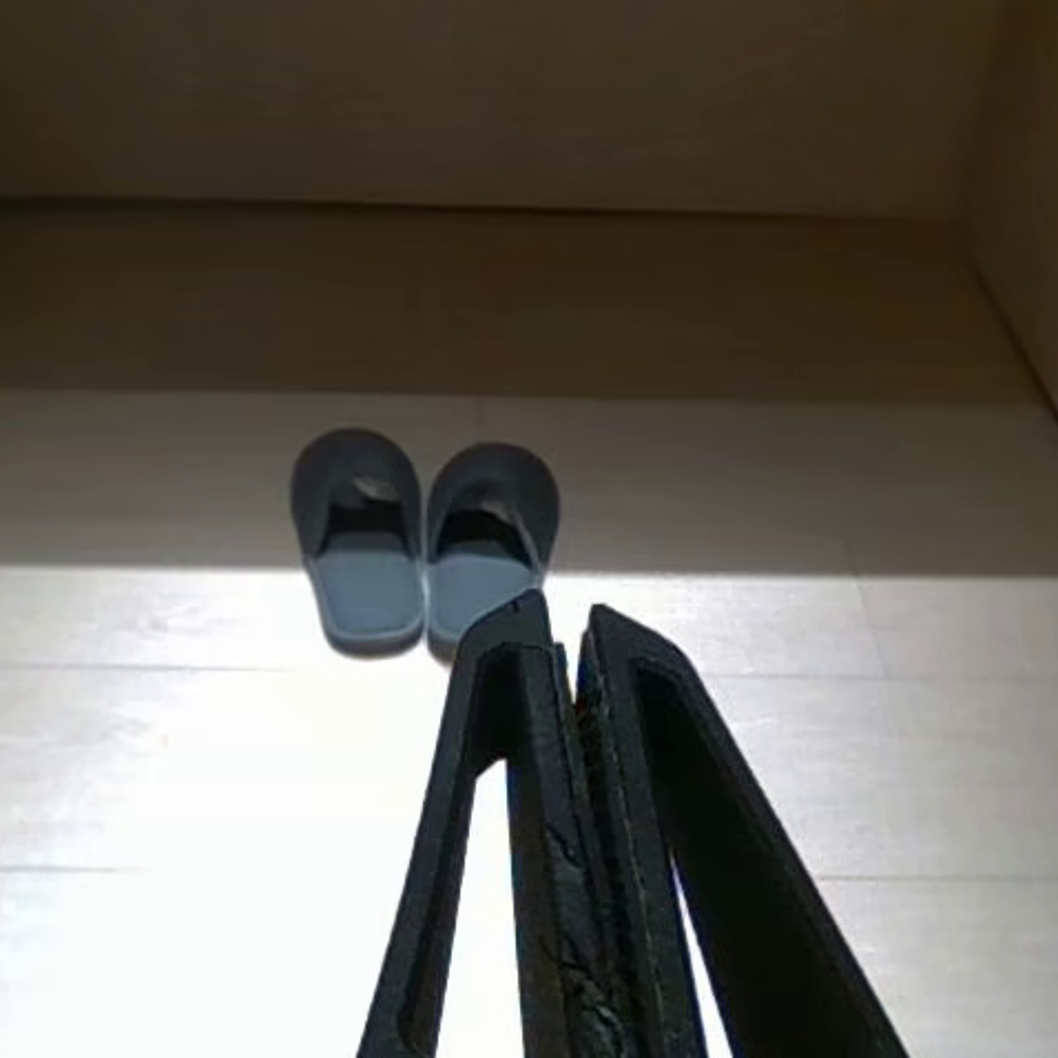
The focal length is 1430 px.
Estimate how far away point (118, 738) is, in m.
1.041
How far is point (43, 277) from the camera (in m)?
1.523
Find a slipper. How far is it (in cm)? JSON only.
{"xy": [357, 488], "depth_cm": 118.3}
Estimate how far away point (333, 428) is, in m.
1.337
